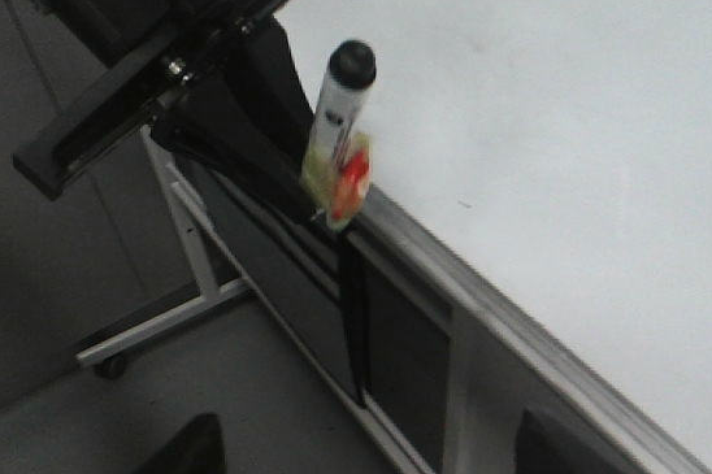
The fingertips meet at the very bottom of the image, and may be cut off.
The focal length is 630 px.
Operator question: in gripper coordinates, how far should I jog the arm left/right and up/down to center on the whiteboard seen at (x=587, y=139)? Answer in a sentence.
It's 10.4cm right and 2.8cm up.
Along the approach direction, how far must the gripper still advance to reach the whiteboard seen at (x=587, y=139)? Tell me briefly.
21.4cm.
